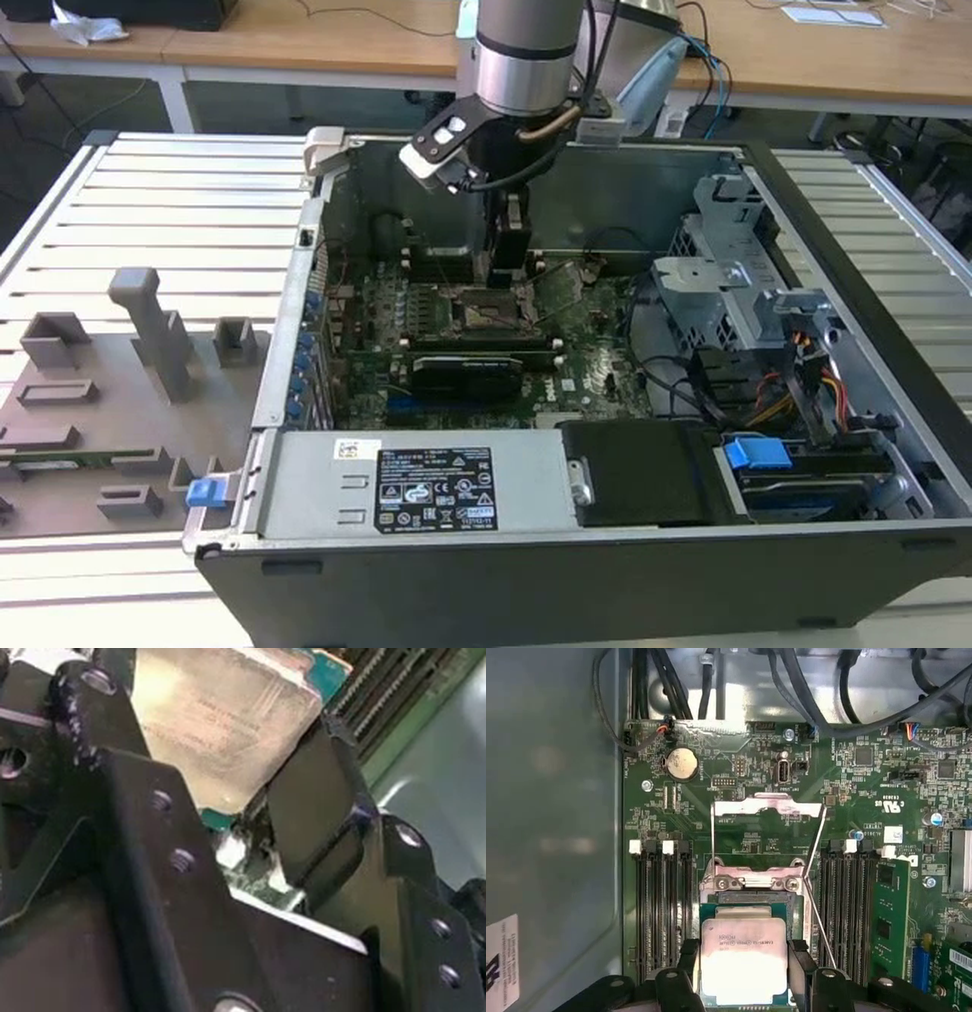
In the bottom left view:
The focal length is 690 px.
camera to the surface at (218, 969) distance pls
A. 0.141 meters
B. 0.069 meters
B. 0.069 meters
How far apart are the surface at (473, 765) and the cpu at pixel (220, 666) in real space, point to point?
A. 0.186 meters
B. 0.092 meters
B. 0.092 meters
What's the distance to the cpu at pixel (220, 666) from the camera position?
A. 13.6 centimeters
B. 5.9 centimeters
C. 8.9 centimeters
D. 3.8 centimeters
A. 13.6 centimeters
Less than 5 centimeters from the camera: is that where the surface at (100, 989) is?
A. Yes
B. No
B. No
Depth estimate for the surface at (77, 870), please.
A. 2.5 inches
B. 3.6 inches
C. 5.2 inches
B. 3.6 inches
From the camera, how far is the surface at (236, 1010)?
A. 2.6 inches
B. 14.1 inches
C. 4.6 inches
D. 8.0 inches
A. 2.6 inches
